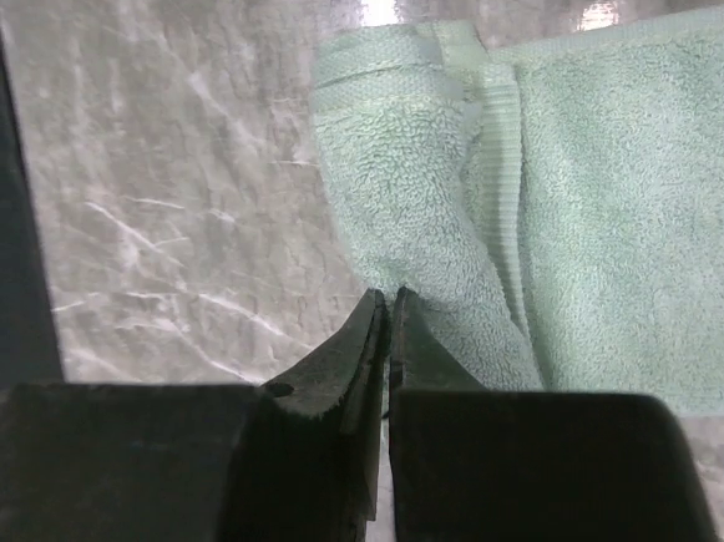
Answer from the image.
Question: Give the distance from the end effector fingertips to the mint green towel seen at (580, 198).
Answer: 70 millimeters

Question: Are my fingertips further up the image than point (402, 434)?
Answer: yes

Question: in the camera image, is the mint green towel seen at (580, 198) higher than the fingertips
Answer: yes

